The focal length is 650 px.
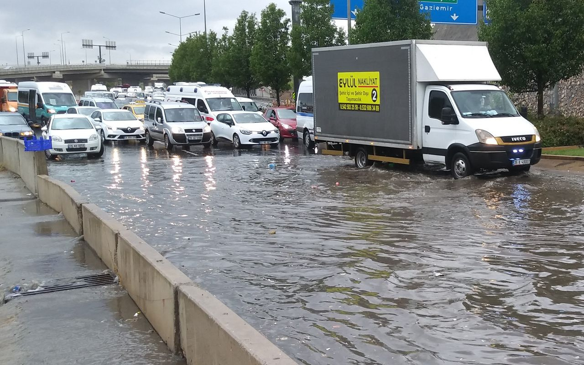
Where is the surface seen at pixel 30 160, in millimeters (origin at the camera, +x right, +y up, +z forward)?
(-5731, 476, 14344)

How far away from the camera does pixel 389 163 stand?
58.4ft

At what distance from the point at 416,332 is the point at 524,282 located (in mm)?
1955

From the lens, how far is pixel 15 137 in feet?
88.3

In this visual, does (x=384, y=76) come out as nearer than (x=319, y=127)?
Yes

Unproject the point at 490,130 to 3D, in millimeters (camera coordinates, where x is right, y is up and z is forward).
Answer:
(4248, 1119, 14008)

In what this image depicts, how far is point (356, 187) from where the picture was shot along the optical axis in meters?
14.3

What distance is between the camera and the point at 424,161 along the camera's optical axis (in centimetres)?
1559

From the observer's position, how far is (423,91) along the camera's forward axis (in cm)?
1536

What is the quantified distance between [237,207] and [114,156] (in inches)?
483

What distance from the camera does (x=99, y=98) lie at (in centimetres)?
4256

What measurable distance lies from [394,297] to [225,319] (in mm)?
2617

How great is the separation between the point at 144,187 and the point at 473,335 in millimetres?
10862

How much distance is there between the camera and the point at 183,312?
16.5 feet

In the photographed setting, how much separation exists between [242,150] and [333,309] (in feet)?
62.5

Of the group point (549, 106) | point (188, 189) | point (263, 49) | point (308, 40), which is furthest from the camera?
point (263, 49)

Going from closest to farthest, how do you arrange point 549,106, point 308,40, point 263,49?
point 549,106 → point 308,40 → point 263,49

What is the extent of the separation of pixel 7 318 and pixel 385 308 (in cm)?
361

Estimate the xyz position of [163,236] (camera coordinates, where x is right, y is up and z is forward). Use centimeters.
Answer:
(-193, -80, 981)

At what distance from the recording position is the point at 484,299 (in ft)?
20.9

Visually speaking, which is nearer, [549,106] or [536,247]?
[536,247]

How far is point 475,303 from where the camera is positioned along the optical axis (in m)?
6.28
